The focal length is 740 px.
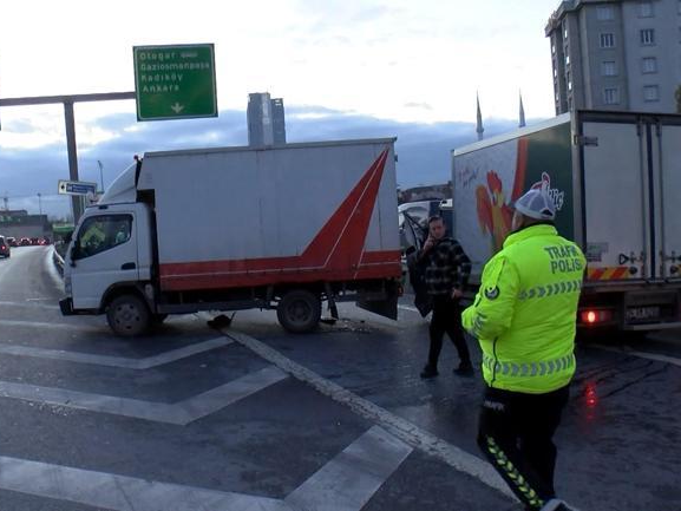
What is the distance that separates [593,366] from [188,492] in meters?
5.49

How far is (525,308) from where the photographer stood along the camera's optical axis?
11.6 ft

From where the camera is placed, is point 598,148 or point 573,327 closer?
point 573,327

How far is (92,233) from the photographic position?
1170cm

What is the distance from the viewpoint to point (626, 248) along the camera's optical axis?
29.8ft

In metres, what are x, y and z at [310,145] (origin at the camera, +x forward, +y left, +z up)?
(11.60, 0.46, 1.73)

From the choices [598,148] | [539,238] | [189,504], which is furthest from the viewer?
[598,148]

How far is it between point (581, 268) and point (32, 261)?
41756mm

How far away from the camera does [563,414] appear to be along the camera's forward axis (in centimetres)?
653

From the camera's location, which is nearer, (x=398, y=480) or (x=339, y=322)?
(x=398, y=480)

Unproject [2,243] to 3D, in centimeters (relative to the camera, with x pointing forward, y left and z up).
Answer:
(5018, 2294, 80)

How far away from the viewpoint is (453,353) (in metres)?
9.91

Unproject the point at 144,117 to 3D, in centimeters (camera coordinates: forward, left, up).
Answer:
(1790, 475, 335)

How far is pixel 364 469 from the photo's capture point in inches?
209

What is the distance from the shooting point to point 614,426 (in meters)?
6.21

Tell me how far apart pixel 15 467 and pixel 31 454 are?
313mm

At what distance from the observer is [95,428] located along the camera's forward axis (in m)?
6.53

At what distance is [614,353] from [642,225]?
1.67 meters

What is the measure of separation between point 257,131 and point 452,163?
298 inches

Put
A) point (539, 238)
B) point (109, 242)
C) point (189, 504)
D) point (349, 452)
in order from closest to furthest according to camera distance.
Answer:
point (539, 238) → point (189, 504) → point (349, 452) → point (109, 242)

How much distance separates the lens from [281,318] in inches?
467

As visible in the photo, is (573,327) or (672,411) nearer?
(573,327)

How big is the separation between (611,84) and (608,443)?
64.3 meters
